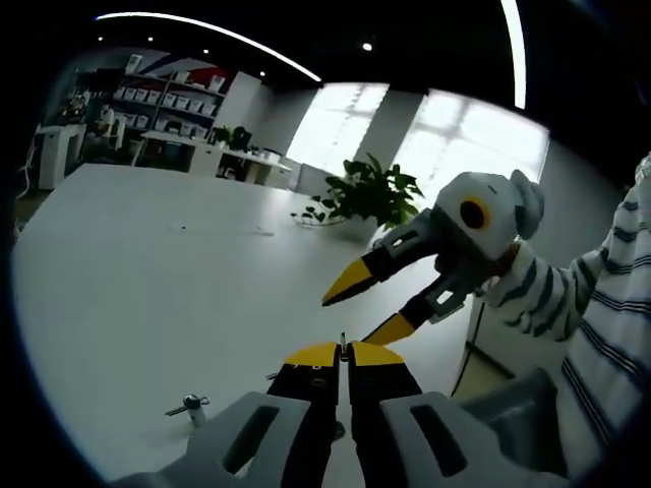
- what is distance of the surface at (291,230) to the camera
Report lengths in meters.
= 0.68
- From the camera's point of view, which is nearer: the surface at (360,260) or the potted plant at (368,195)?
= surface at (360,260)
- Give an estimate of the distance between the surface at (261,87) and the potted plant at (368,195). Report lengths in meters.
= 5.24
- What's the depth of the surface at (420,337) in this frame in meters?
= 0.42
- Estimate the distance between the camera and the surface at (219,90). Report lengths in meters.
= 3.25
- how far away is the surface at (291,230) from the surface at (360,260)
Report lengths in meters.
= 0.53
- which is nearer, the surface at (386,143) or the surface at (300,100)
= surface at (386,143)
